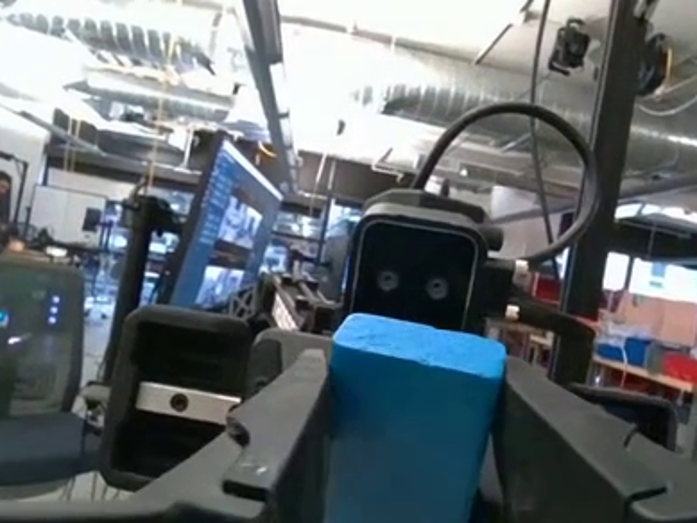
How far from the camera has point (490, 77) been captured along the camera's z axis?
422.4 cm

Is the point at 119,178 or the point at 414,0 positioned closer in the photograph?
the point at 414,0

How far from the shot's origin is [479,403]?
0.306 ft

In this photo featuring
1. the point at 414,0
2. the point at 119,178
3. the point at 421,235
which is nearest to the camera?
the point at 421,235

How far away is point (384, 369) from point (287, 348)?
0.293ft

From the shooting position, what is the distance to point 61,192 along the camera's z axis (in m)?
4.904

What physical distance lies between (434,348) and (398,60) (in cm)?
437.6

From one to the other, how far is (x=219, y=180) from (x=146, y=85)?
13.812 feet

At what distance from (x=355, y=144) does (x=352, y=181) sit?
1.100 ft

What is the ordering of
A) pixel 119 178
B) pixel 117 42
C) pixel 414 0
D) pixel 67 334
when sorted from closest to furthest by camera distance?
pixel 67 334 < pixel 414 0 < pixel 117 42 < pixel 119 178

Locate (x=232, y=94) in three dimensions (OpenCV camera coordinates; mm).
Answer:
(-953, -1371, 4857)

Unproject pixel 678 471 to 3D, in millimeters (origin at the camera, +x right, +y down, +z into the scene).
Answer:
(36, 23, 61)

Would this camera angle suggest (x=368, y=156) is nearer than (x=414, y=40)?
No

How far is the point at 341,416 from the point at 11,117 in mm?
5669

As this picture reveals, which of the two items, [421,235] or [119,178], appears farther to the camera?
[119,178]

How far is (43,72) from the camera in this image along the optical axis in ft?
15.588

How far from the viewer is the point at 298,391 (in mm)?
88

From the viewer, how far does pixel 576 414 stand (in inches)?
3.03

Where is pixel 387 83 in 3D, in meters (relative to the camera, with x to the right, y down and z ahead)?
(0.285, -1.270, 4.195)

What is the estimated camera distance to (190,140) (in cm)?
483.7

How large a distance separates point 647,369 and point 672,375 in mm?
346

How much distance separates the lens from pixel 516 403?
0.089 metres

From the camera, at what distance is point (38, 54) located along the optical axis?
452.3 cm
